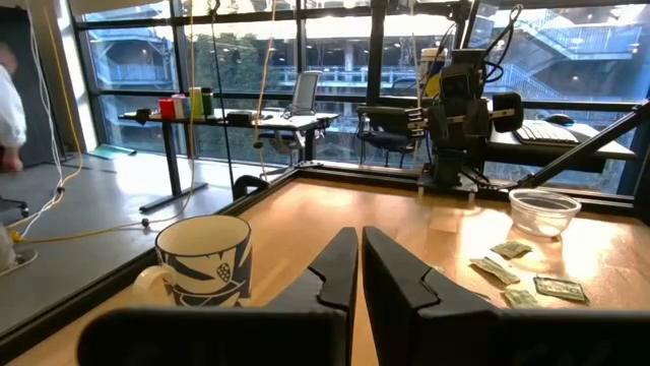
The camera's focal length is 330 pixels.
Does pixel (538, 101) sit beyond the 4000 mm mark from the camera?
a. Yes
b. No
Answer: b
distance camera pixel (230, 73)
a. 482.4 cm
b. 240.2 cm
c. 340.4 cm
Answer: c
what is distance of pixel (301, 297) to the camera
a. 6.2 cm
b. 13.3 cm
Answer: a
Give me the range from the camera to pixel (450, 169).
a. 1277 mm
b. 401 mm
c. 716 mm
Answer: c
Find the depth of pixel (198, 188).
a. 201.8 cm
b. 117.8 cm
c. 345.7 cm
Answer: c
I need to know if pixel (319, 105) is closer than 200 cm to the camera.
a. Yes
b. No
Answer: b
